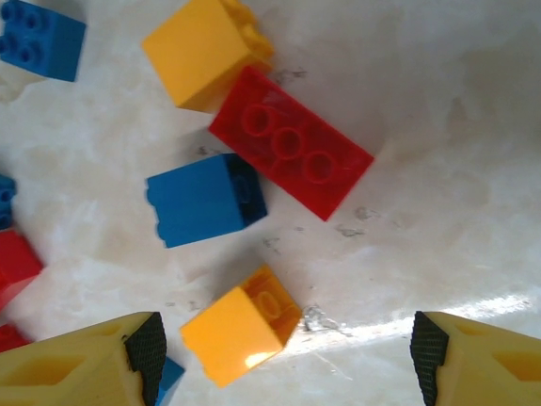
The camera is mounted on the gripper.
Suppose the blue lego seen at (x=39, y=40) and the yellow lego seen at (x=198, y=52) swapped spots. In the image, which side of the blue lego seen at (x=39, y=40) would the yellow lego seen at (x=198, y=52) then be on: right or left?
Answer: left
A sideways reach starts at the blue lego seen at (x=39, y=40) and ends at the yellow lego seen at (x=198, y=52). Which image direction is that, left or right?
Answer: right
